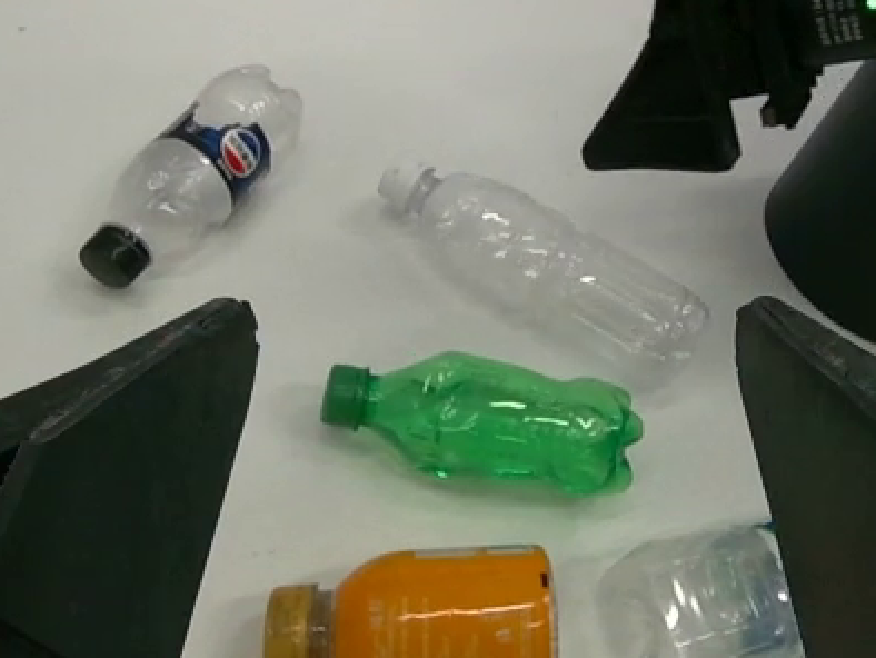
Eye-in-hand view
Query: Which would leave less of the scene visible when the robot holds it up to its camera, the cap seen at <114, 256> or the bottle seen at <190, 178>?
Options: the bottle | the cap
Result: the bottle
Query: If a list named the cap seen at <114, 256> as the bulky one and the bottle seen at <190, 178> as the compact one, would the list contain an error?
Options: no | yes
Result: yes
